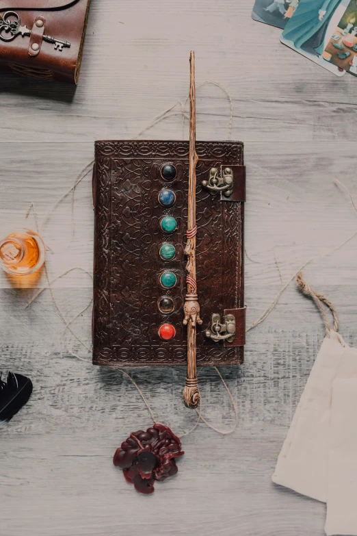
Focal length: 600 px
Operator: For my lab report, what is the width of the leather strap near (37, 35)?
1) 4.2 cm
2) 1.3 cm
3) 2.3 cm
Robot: 2
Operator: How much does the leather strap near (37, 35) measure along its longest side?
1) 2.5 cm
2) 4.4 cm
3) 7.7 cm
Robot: 2
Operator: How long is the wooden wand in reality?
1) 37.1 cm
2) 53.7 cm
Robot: 1
